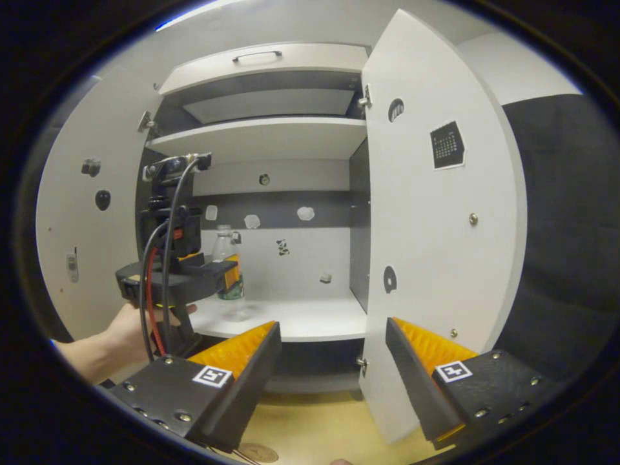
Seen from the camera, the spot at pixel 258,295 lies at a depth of fifty-three centimetres.
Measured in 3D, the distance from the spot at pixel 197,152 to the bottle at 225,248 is twenty-eight centimetres.
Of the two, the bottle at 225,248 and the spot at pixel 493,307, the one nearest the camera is the spot at pixel 493,307.
